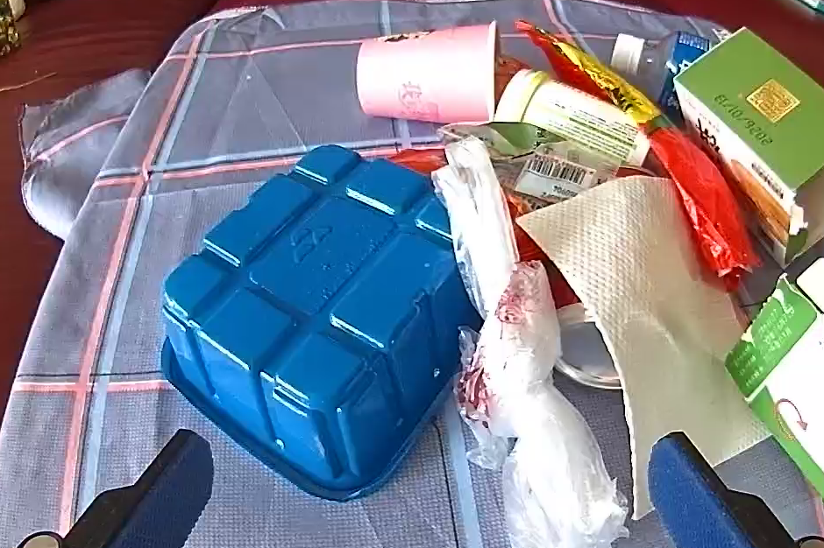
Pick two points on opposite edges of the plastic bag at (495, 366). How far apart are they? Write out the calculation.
Real span: about 3.7 cm
Edges: (458, 379), (559, 345)
Apparent span = sqrt((559 - 458)^2 + (379 - 345)^2) = 107 px
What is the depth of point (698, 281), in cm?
22.4
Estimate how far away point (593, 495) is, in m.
0.160
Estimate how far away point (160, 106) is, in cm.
36.3
